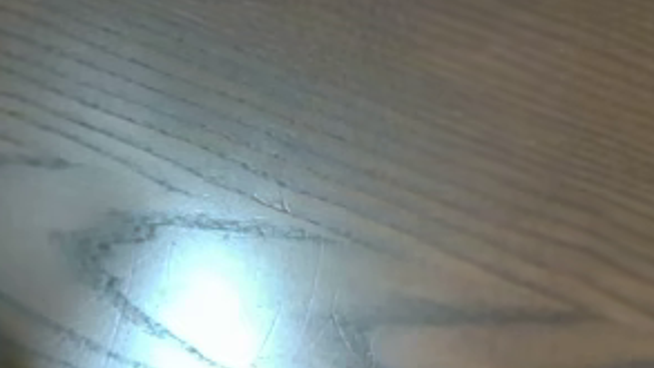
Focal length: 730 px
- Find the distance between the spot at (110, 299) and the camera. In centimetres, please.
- It's about 28.7 cm away.
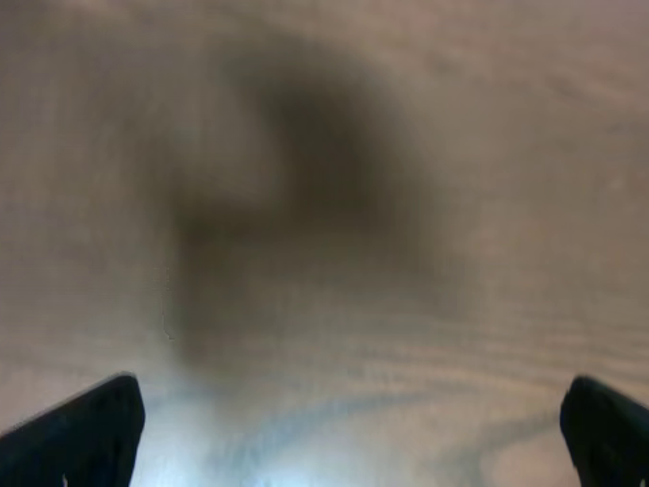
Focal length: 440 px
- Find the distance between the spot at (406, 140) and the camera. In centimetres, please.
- It's about 24.5 cm away.
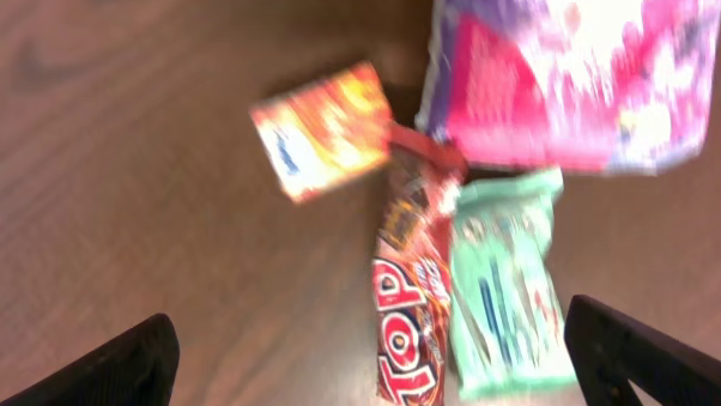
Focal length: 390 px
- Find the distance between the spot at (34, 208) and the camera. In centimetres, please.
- It's about 27.0 cm away.
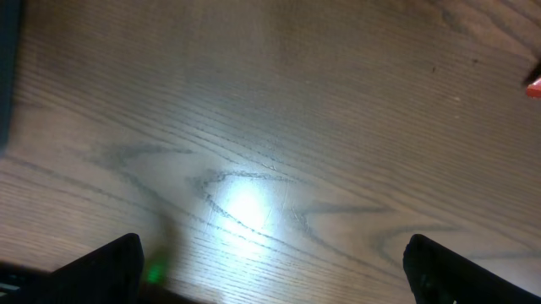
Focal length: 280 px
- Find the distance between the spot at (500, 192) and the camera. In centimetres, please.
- It's about 29.3 cm away.
